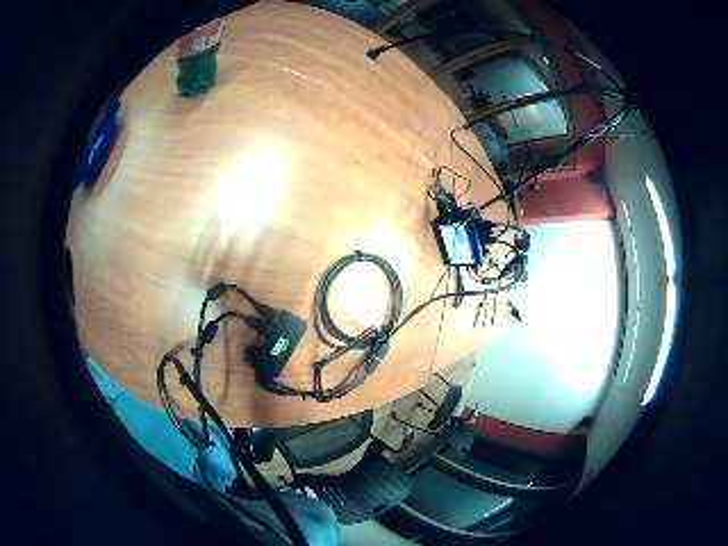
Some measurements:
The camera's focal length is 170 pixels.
hey which is further back, pixel (x=262, y=233) or pixel (x=337, y=128) pixel (x=337, y=128)
Pixel (x=401, y=412) is how far from the camera? I need it in centimetres. Round it. Just the number. 174
distance camera pixel (x=340, y=415)
I need it in centimetres. Round it. Just the number. 26
So how much further back is pixel (x=362, y=205) than pixel (x=317, y=315), then? I need it in centimetres. Round it. Just the number. 5
Pixel (x=328, y=121) — depth? I need it in centimetres. Round it. Just the number. 24
How far is pixel (x=340, y=415) away from pixel (x=317, y=315)? I need it in centimetres. Round it. Just the number. 22
